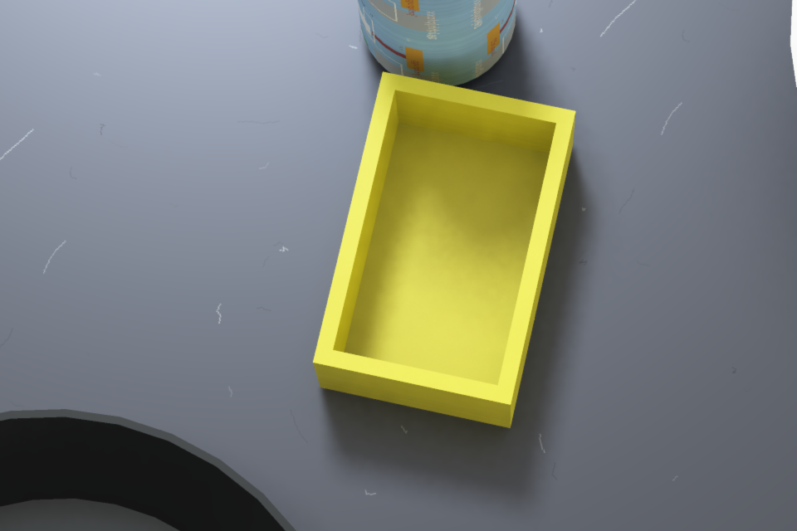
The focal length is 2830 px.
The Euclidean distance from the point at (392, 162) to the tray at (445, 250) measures 42 millimeters.
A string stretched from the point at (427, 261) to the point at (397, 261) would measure 12 millimeters.
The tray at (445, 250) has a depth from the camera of 1123 millimeters.
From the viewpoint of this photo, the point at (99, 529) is 1098 millimeters away.
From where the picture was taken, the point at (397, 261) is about 1123 millimeters away.
